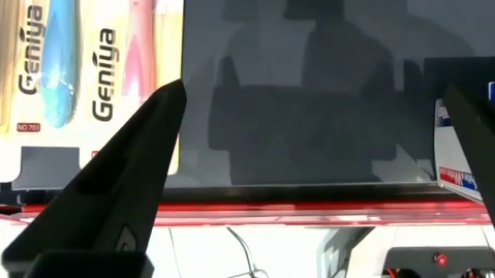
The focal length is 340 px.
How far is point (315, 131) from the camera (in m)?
0.176
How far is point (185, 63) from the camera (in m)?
0.185
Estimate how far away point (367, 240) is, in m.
0.812
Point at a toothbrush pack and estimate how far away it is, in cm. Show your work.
Location: (65, 39)
Edges: (18, 28), (83, 32)
Size in the image = sqrt((83 - 18)**2 + (32 - 28)**2) = 65 px
Physical size ~ 3.8 cm
Distance from the camera = focal length * physical size / size in the image = 340 * 3.8 / 65 = 19.9 cm
